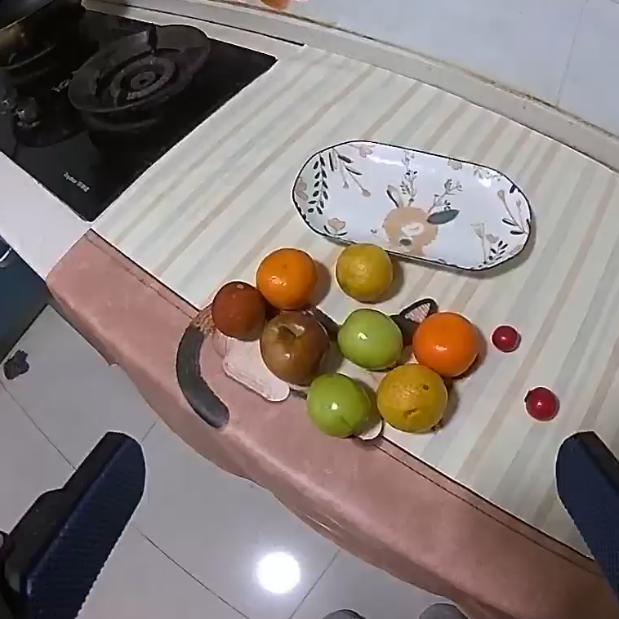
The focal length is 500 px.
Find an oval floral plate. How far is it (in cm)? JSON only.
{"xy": [429, 207], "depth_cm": 58.5}
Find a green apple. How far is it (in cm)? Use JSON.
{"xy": [370, 340], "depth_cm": 45.9}
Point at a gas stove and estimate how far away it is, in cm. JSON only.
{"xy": [93, 108], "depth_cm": 66.8}
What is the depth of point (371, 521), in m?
0.419
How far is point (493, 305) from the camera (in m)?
0.525
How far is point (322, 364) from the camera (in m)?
0.499
